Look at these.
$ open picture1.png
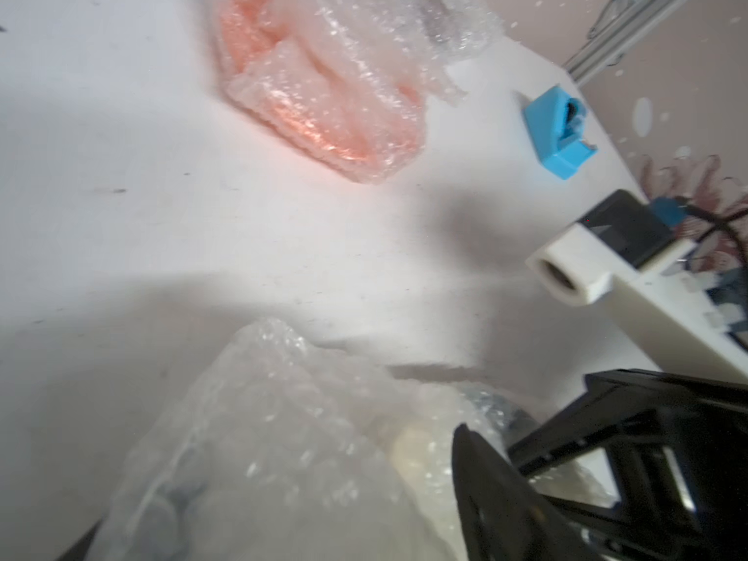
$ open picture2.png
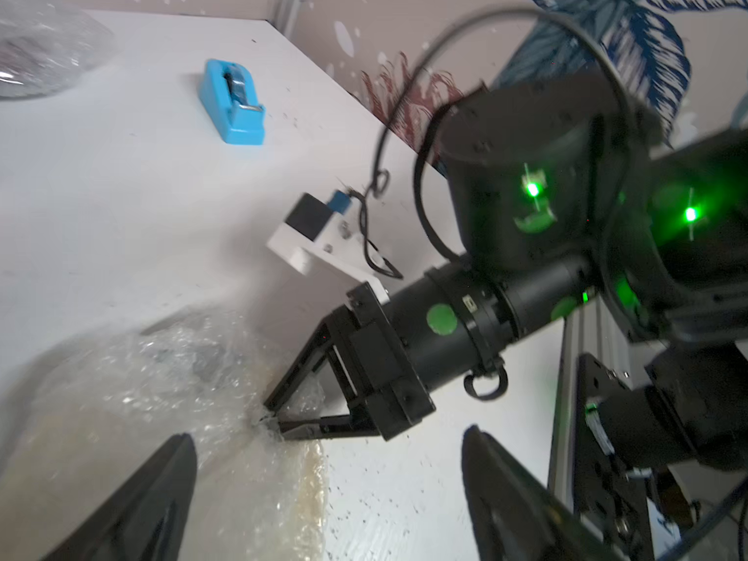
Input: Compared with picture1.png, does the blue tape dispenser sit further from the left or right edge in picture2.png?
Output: right
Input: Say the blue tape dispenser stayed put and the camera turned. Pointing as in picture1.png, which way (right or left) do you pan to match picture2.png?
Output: right
